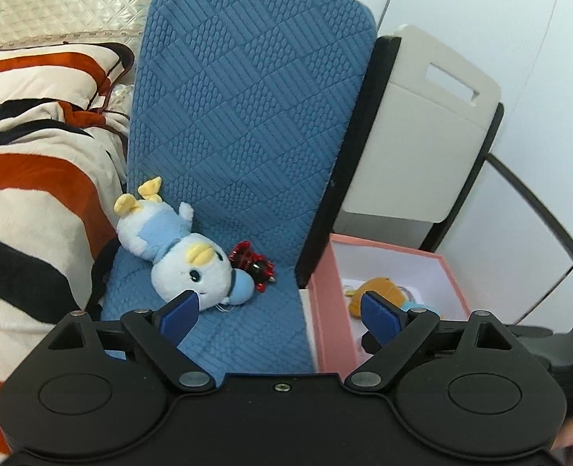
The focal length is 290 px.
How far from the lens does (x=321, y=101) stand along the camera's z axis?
428 millimetres

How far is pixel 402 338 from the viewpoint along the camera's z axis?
78 millimetres

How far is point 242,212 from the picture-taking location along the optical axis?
0.539m

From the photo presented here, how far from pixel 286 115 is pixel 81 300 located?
1.437ft

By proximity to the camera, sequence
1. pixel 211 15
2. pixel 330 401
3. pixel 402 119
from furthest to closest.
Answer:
pixel 402 119 → pixel 211 15 → pixel 330 401

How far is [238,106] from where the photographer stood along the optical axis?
0.418 meters

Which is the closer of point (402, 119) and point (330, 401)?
point (330, 401)

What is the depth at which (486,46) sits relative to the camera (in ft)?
1.678

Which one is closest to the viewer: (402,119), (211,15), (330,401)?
(330,401)

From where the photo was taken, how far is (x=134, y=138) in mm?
414

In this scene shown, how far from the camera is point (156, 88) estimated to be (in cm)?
37.4

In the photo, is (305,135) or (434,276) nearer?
(305,135)

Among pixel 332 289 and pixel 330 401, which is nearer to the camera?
pixel 330 401

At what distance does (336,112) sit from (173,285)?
376mm

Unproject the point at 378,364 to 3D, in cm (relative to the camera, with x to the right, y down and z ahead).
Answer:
(2.3, 3.4, 6.7)

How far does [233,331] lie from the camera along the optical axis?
48.2 centimetres

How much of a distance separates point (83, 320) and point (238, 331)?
0.430 metres

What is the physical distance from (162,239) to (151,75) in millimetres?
258

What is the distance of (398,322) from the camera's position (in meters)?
0.103

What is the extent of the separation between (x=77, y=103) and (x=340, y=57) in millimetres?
581

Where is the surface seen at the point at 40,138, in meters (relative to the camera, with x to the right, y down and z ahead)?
(-0.474, -0.178, 0.392)

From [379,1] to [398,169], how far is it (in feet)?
2.833

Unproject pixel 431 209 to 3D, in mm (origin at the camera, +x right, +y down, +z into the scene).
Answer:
(311, -49, 573)
